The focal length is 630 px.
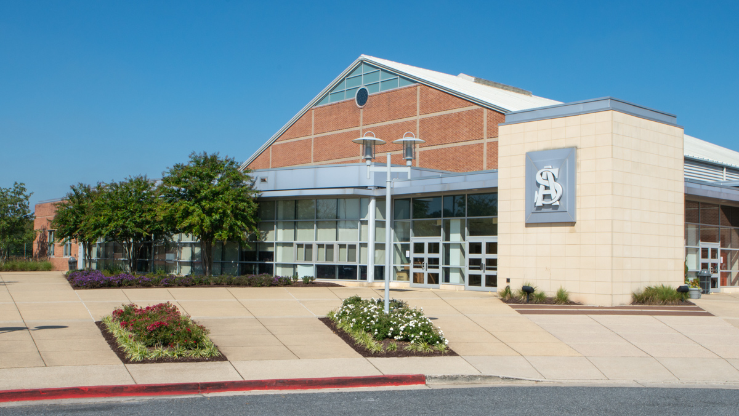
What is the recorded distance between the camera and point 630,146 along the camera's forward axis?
763 inches

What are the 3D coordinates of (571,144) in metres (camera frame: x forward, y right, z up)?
(19.52, 6.23, 1.95)

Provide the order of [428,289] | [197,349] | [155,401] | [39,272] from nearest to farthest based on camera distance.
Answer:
[155,401] → [197,349] → [428,289] → [39,272]

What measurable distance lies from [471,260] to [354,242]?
16.9 ft

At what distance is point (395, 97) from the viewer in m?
38.8

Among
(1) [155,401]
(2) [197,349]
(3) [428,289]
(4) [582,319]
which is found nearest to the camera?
(1) [155,401]

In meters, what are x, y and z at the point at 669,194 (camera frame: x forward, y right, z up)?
(20.86, 9.89, 0.46)

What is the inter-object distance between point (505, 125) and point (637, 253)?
582cm

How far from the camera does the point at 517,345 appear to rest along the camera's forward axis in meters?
13.5

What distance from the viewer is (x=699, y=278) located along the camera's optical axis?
25.1m

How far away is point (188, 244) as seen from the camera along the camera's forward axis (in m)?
31.7

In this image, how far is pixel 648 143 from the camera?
20016 mm

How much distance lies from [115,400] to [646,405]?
753 cm

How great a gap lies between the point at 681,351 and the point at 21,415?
1219 cm

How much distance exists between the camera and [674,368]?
39.2ft

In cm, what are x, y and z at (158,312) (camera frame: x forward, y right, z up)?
(1276, -426, -211)

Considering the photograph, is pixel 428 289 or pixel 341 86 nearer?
pixel 428 289

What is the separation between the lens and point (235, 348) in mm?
12516

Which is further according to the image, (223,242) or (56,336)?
(223,242)

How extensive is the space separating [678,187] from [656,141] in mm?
2003

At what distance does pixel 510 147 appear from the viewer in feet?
68.8

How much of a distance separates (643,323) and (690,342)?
1885mm

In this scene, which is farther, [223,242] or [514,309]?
[223,242]
